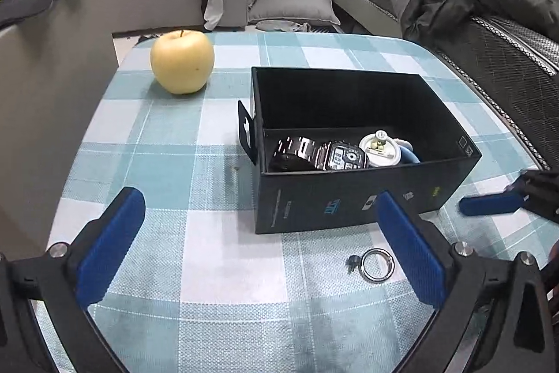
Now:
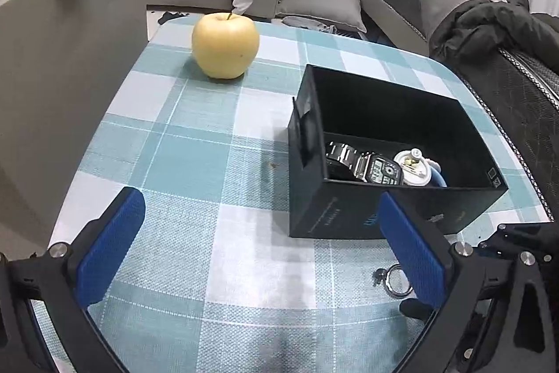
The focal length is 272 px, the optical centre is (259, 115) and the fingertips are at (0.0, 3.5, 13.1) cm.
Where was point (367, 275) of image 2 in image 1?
[340, 264]
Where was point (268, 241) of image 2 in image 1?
[235, 240]
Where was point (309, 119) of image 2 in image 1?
[255, 119]
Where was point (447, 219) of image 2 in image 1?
[422, 196]
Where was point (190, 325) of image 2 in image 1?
[168, 326]
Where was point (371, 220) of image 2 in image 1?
[330, 208]
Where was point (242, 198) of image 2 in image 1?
[208, 203]
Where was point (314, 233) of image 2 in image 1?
[277, 227]
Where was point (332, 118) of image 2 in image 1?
[286, 115]
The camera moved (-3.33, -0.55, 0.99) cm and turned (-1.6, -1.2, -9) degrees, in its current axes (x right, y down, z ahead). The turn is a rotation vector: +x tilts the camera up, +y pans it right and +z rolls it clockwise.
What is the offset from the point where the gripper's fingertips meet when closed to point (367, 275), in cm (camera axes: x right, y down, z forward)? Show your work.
Match in image 1: (340, 264)
Lens distortion: too large to triangulate
Depth ≈ 16.1 cm
Right of the camera ≈ 7.9 cm
Down from the camera ≈ 11.6 cm
Offset = (right, down, depth) - fingertips = (7.9, 11.6, 16.1) - (0.0, 3.5, 13.1) = (7.9, 8.1, 3.0) cm
Between the fingers? no
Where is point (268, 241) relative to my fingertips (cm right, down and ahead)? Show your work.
Match in image 1: (235, 240)
Lens distortion: too large to triangulate
Depth ≈ 17.5 cm
Right of the camera ≈ 0.6 cm
Down from the camera ≈ 8.7 cm
Offset = (right, down, depth) - fingertips = (0.6, 8.7, 17.5) - (0.0, 3.5, 13.1) = (0.6, 5.2, 4.4) cm
Between the fingers? no
